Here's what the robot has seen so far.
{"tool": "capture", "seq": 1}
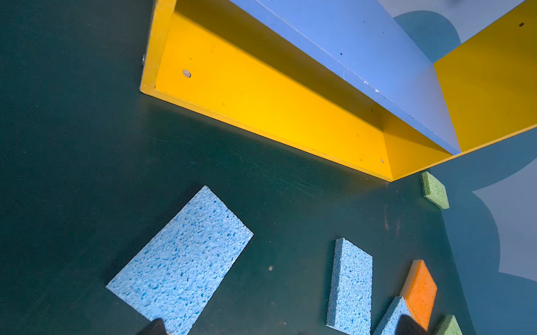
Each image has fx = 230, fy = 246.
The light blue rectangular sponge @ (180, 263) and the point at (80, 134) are 139 mm apart.
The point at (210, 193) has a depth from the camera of 246 mm.
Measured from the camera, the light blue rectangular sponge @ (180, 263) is 207 mm away.
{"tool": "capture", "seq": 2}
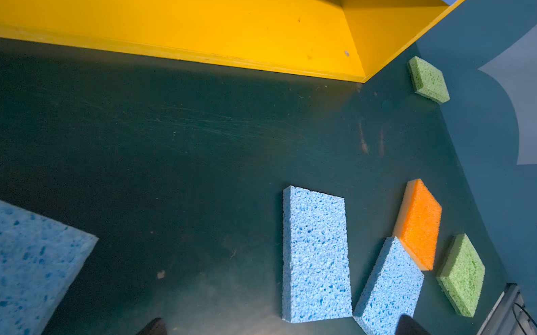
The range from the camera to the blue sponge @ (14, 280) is 125 mm.
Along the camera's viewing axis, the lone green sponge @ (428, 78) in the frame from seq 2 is 480 mm out.
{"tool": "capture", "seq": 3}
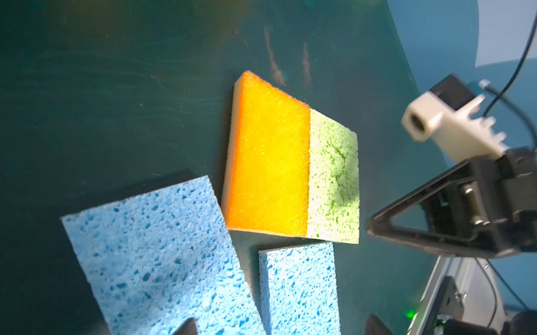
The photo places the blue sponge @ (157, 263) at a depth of 127 mm.
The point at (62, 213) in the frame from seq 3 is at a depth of 124 mm.
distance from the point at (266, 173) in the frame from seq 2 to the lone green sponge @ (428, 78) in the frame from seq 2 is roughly 452 mm
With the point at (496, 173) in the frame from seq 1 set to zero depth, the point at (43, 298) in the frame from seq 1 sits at -418 mm.
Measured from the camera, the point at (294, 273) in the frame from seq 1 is 283 mm away.
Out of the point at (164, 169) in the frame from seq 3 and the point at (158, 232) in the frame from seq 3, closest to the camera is the point at (158, 232) in the frame from seq 3.
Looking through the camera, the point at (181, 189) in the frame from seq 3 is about 143 mm away.
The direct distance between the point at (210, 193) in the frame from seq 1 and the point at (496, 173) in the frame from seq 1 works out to 756 mm.
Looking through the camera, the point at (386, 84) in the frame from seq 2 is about 422 mm away.
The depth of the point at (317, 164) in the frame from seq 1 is 385 mm.
